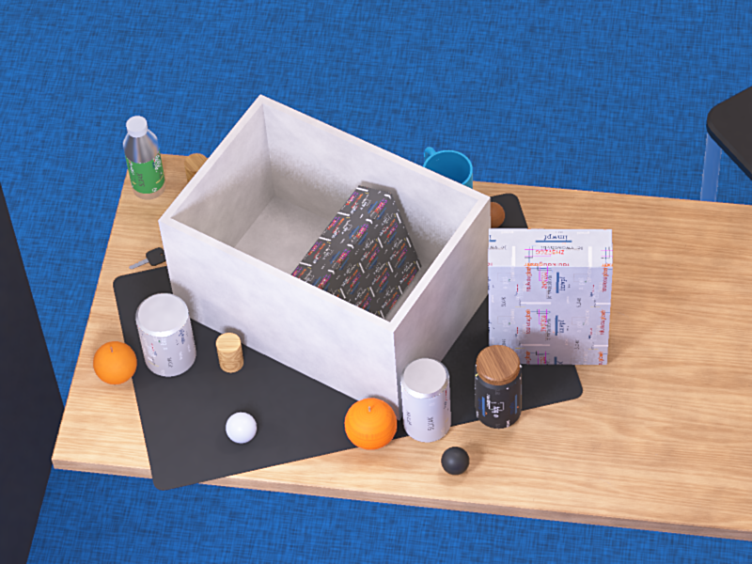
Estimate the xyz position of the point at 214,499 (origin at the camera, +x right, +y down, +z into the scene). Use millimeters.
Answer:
(-286, 386, 4228)

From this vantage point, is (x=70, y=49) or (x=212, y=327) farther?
(x=70, y=49)

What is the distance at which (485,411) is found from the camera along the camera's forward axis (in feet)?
10.82

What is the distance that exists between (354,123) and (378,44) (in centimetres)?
21.0

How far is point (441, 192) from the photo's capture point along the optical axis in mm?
3329

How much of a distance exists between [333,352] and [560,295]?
1.070 feet

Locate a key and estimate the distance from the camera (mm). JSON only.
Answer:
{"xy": [151, 258], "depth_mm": 3531}

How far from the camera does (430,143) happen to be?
4.68 meters

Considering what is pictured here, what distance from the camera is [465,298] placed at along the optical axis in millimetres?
3384

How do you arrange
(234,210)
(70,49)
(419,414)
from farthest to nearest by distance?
(70,49)
(234,210)
(419,414)

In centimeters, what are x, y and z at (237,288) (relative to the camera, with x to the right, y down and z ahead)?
(-19.3, 0.9, 331.8)

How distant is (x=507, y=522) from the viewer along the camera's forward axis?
4174 millimetres

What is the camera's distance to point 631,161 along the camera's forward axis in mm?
4628

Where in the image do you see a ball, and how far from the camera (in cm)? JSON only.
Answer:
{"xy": [455, 461], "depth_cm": 326.4}

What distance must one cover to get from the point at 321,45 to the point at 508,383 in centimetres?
173.7

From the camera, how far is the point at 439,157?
138.30 inches

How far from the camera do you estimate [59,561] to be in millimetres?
4170

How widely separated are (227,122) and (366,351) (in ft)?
5.13
